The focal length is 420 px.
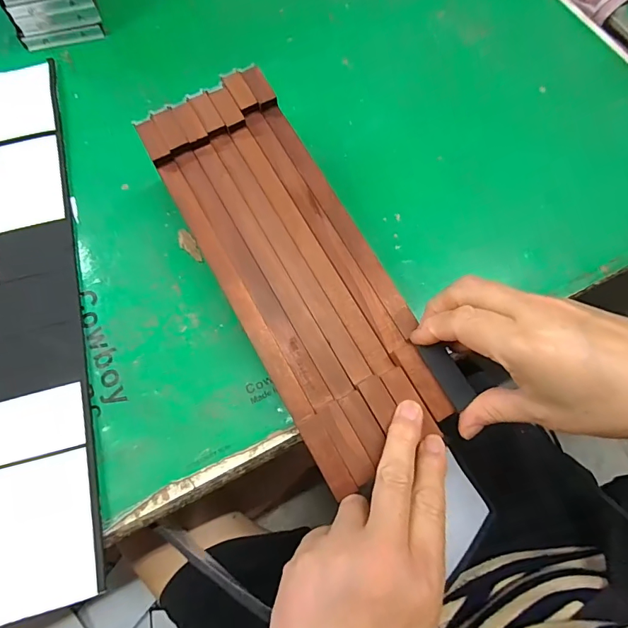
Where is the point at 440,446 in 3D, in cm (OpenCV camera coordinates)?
(7.6, 7.9, 25.3)

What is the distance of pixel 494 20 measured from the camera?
0.450 metres

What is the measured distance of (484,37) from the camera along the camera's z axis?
446 mm

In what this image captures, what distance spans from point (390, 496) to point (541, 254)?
0.850 feet

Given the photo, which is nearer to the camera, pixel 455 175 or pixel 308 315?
pixel 308 315

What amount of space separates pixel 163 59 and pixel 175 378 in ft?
1.119

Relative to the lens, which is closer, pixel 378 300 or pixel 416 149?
pixel 378 300

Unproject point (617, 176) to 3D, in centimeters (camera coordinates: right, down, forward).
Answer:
(27.7, -12.5, 38.6)

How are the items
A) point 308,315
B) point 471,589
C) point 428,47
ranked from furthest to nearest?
1. point 428,47
2. point 471,589
3. point 308,315

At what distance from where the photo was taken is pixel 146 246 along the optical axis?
36.5cm

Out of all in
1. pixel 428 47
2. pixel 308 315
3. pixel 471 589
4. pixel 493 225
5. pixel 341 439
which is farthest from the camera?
pixel 428 47

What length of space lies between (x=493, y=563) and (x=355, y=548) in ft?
0.659

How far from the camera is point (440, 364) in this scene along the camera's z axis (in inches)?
10.69

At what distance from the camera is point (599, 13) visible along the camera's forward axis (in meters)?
0.452

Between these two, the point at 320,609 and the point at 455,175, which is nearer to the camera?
the point at 320,609

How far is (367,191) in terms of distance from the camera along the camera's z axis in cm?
38.0

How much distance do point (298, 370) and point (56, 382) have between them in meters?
0.190

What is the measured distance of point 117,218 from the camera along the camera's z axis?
0.375 meters

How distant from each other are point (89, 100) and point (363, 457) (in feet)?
1.399

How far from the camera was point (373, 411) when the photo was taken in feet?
0.876

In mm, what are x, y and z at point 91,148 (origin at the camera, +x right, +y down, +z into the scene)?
(-209, -155, 398)

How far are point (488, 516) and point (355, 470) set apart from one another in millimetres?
134

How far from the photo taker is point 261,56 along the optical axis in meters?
0.440
